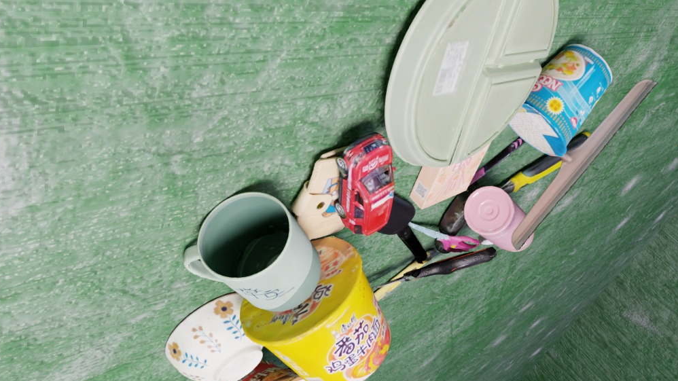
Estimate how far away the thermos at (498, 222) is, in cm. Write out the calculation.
Edge pixels: (494, 186), (494, 245)
Physical size across the line of sight ≈ 8.4 cm
Size in pixels = 245 − 186 = 59 px
Focal length ≈ 620 px
Depth = focal length × physical size ÷ size in pixels = 620 × 8.4 ÷ 59 = 88.3 cm
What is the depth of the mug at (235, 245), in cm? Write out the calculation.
Edge pixels: (204, 219), (319, 280)
Physical size across the line of sight ≈ 11.9 cm
Size in pixels = √((319 − 204)² + (280 − 219)²) = 130 px
Depth = focal length × physical size ÷ size in pixels = 620 × 11.9 ÷ 130 = 56.8 cm
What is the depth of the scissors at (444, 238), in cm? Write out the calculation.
Edge pixels: (408, 225), (479, 243)
Physical size across the line of sight ≈ 10.3 cm
Size in pixels = √((479 − 408)² + (243 − 225)²) = 73 px
Depth = focal length × physical size ÷ size in pixels = 620 × 10.3 ÷ 73 = 87.5 cm
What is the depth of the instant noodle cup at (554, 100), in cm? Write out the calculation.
Edge pixels: (593, 49), (531, 146)
Physical size across the line of sight ≈ 13.8 cm
Size in pixels = √((593 − 531)² + (146 − 49)²) = 115 px
Depth = focal length × physical size ÷ size in pixels = 620 × 13.8 ÷ 115 = 74.4 cm
